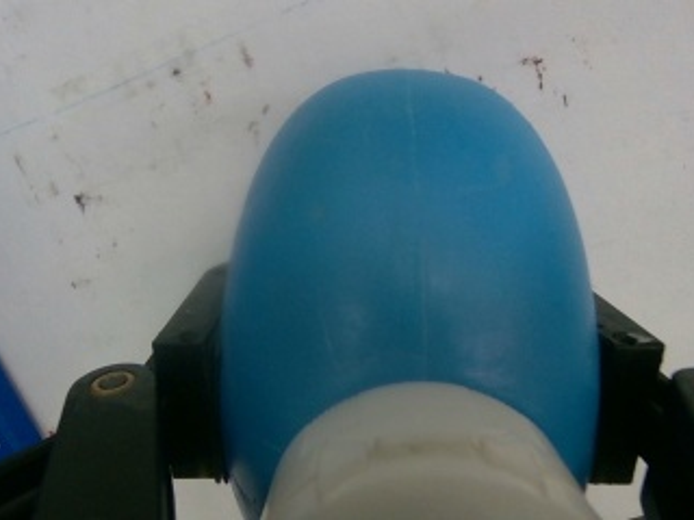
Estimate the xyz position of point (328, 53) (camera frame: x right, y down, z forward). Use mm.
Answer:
(-8, -89, 200)

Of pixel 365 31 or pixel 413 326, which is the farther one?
pixel 365 31

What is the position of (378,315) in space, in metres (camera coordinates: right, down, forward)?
(0.005, 0.008, 0.070)

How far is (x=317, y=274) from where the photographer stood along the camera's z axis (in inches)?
2.83

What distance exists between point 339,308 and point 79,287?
0.205 meters

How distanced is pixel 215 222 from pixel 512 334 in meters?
0.173

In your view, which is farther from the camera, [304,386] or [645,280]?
[645,280]

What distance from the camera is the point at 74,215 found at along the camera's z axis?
21.9cm

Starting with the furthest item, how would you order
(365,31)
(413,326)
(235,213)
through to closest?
(235,213) > (365,31) > (413,326)

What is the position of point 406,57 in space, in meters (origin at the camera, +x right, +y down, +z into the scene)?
(0.025, -0.086, 0.200)

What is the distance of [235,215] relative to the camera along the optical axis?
0.714 feet

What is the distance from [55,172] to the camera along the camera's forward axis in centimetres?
21.4

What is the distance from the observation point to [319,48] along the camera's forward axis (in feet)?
0.654

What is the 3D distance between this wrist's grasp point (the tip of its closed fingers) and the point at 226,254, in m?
0.128

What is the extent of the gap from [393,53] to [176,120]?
10.0 centimetres

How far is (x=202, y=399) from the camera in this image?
2.95 inches

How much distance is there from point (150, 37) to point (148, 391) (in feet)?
0.599

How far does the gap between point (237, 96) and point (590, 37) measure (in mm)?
151

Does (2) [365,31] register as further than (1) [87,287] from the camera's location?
No

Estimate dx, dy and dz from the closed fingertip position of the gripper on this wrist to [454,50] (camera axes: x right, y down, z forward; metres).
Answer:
(0.038, -0.095, 0.086)

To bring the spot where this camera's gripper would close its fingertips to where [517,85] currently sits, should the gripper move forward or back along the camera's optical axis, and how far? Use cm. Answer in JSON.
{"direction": "forward", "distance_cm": 8.9}

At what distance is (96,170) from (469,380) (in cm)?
20.6

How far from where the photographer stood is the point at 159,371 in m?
0.074

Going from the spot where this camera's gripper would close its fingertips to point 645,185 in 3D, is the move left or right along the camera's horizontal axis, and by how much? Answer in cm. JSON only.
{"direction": "right", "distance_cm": 12.6}

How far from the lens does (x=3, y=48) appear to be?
0.200 m

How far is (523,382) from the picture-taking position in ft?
0.231

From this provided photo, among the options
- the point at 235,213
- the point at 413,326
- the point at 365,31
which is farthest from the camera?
the point at 235,213
